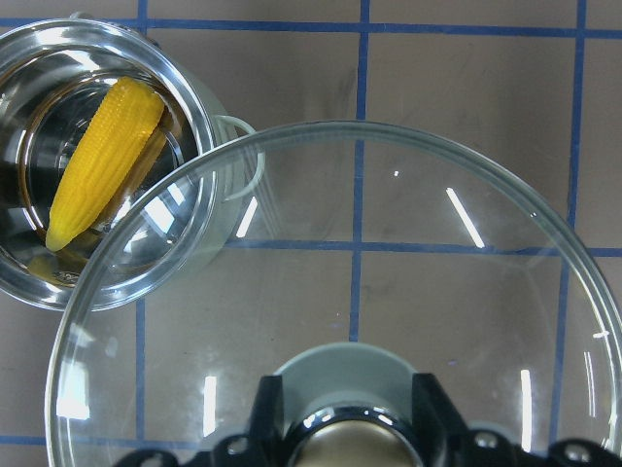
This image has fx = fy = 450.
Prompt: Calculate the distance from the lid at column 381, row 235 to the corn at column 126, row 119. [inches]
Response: Straight line: 11.1 inches.

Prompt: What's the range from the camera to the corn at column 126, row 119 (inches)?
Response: 15.8 inches or so.

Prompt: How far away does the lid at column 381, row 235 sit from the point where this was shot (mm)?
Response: I'd estimate 500 millimetres.

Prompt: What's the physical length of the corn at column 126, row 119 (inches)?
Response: My estimate is 7.0 inches.

